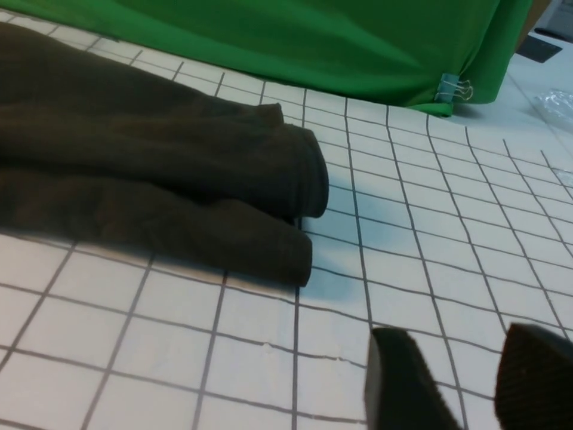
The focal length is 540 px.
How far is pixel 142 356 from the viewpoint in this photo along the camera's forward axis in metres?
0.275

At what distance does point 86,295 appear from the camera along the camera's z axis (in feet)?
0.979

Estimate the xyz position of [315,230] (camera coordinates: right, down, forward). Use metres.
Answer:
(0.022, 0.012, 0.407)

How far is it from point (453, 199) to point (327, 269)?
185 millimetres

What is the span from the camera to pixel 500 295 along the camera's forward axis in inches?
15.71

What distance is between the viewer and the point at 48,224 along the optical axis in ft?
1.056

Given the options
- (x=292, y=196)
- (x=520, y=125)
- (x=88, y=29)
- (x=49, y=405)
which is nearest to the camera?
(x=49, y=405)

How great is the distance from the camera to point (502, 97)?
79.7 cm

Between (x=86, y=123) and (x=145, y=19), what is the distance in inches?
12.11

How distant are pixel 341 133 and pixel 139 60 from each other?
9.17 inches

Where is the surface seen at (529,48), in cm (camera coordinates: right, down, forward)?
(48.8, -33.4, 112.6)

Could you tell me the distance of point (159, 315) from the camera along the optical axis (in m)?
0.301

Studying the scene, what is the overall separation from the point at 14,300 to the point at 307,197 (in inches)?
7.61

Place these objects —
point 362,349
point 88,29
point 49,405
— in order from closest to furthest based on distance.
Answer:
point 49,405
point 362,349
point 88,29

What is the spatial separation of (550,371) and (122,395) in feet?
0.671

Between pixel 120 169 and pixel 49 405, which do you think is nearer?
pixel 49 405

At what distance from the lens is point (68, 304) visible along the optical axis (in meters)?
0.290

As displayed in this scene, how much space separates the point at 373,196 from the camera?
0.471m

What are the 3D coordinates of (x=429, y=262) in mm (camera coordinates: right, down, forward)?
(107, 36, 411)

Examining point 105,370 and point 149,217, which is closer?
point 105,370

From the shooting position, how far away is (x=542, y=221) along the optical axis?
20.08 inches

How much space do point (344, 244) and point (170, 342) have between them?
0.162m

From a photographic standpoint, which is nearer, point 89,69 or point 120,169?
point 120,169
